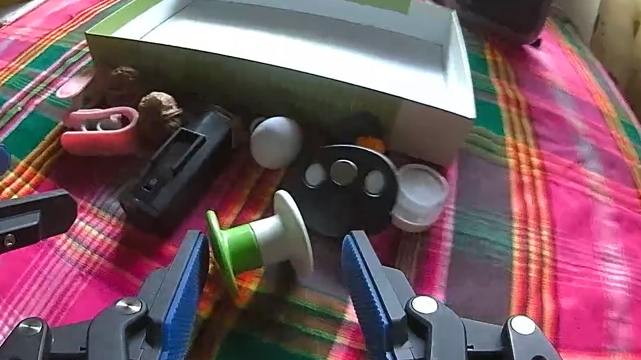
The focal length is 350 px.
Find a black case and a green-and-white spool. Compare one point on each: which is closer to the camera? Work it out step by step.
Black case: pixel (180, 178), depth ~ 14.1 cm
Green-and-white spool: pixel (261, 245), depth ~ 11.5 cm
Comparison: 11.5 < 14.1
Closer: green-and-white spool
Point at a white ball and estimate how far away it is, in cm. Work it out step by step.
Position in the image: (275, 141)
Opposite edges: (275, 116), (275, 169)
Span in pixels = 169 - 116 = 53 px
True span ~ 2.5 cm
Distance from the camera = focal length * true span / span in pixels = 350 * 2.5 / 53 = 16.5 cm
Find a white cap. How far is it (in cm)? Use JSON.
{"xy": [421, 195], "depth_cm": 13.6}
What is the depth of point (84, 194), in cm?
15.5
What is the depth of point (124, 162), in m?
0.170
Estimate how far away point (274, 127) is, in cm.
15.5
